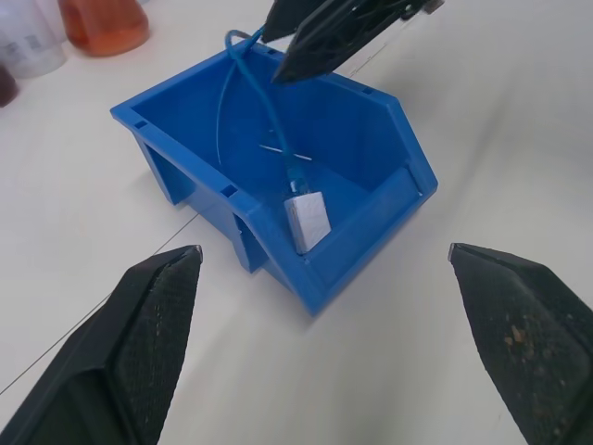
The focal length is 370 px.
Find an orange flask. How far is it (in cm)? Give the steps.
Pixel: (102, 27)
Endpoints: (65, 28), (147, 28)
Size in pixels = 147 - 65 = 82 px
Actual size ~ 9.6 cm
Distance = focal length * actual size / size in pixels = 370 * 9.6 / 82 = 43.3 cm
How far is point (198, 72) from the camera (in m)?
0.25
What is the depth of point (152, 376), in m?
0.07
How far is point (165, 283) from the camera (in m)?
0.08
